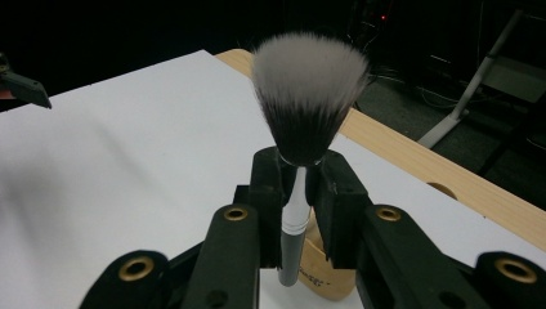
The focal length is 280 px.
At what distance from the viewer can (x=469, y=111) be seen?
162.3 centimetres

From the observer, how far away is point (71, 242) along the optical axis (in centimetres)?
29.6

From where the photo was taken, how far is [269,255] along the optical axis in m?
0.076

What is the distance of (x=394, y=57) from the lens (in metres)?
1.926

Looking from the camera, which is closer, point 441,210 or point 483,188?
point 441,210

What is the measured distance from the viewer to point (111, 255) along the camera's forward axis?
0.288 m

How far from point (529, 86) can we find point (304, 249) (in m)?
1.556

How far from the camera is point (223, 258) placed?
0.054 meters

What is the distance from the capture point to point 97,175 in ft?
1.187

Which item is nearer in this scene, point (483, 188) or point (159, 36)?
point (483, 188)

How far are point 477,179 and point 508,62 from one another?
1219mm

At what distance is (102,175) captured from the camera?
1.188ft

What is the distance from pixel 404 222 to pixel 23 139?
20.43 inches

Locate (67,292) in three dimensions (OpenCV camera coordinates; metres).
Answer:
(-0.192, 0.131, 0.261)

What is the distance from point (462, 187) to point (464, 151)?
3.939 ft

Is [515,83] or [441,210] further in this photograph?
[515,83]

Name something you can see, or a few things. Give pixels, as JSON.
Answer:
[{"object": "tan pot", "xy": [322, 267]}]

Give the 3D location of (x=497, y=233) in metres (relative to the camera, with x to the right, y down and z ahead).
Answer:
(0.259, 0.092, 0.319)
